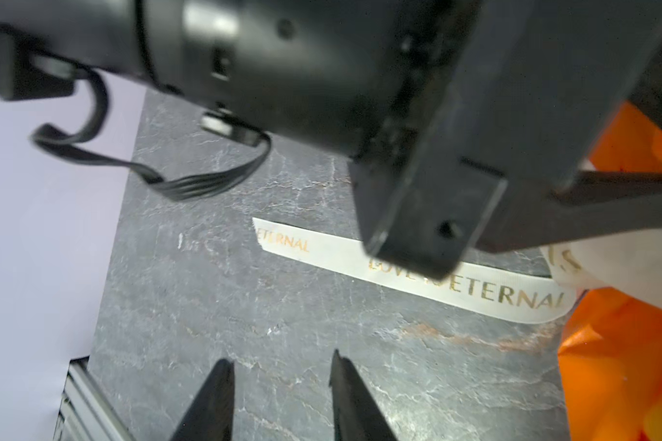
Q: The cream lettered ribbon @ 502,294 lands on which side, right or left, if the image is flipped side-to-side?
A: left
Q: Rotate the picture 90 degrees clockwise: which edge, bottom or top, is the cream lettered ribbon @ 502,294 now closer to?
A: bottom
